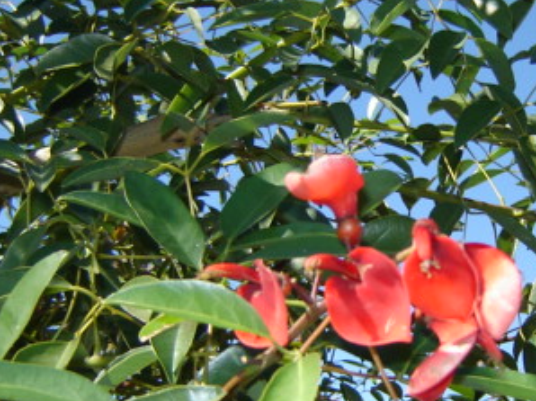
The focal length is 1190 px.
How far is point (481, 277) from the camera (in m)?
0.454
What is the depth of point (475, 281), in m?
0.448
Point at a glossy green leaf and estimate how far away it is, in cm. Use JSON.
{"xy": [11, 385], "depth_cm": 45.7}
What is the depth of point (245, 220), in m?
0.576
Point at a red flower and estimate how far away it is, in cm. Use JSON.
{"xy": [457, 302], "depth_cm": 45.2}
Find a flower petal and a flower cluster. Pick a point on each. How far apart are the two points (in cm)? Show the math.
Flower petal: at (369, 301), depth ≈ 45.0 cm
Flower cluster: at (385, 288), depth ≈ 45.0 cm
Difference in the image plane ≈ 0.8 cm
Depth difference = 45.0 − 45.0 = 0.0 cm
Straight-line distance = √(difference in the image plane² + depth difference²) = √(0.8² + 0.0²) = 0.8 cm
